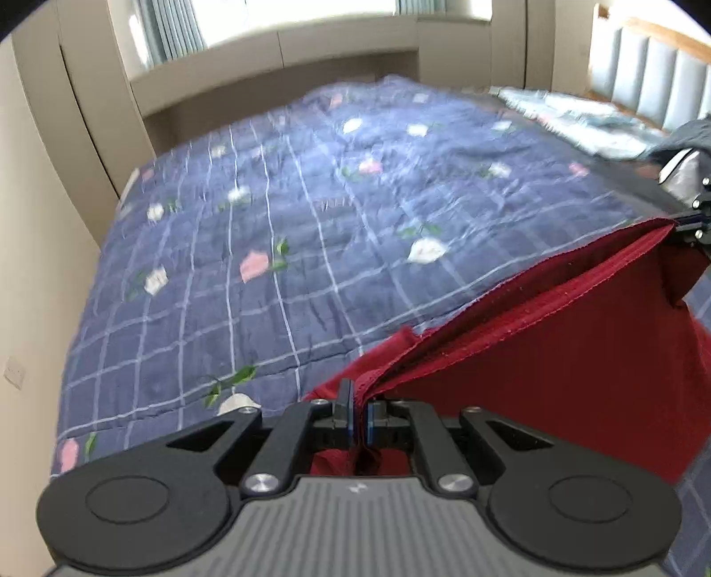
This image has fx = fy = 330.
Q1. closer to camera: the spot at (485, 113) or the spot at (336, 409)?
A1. the spot at (336, 409)

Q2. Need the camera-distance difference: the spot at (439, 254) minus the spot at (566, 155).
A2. -12.8 centimetres

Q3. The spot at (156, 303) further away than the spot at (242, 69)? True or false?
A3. false

